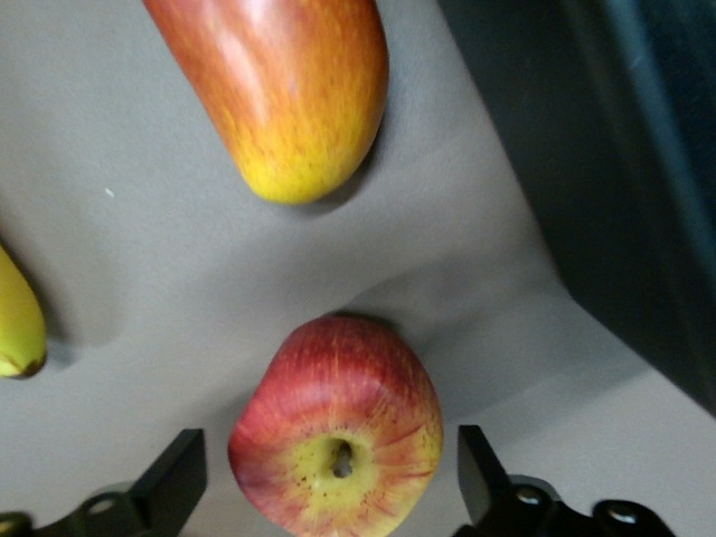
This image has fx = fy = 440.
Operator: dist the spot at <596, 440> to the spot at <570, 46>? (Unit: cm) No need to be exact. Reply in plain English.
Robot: Around 17 centimeters.
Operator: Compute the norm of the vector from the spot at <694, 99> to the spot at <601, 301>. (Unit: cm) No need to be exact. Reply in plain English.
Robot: Approximately 8 centimeters.
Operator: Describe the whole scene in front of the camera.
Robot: A red and yellow apple sits between two black gripper fingers on a plain grey surface. Above it is a longer, smooth red-orange fruit with a yellow end, and the tip of something yellow, like a banana, shows at the left edge. A large dark object fills the upper right corner.
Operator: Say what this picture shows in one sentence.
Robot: It shows several pieces of fruit on a grey surface, seen from above a robot gripper, with a large dark object off to one side.
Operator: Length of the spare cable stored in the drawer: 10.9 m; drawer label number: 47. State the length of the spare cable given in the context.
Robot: The spare cable is 10.9 m long.
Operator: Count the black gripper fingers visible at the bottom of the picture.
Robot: Two black gripper fingers are visible.
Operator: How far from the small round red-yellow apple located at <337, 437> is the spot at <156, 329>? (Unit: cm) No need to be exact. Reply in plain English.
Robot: Close to 10 centimeters.
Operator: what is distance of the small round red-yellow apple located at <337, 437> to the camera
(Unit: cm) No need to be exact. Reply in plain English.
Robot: Estimated at 13 centimeters.
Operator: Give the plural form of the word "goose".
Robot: Geese
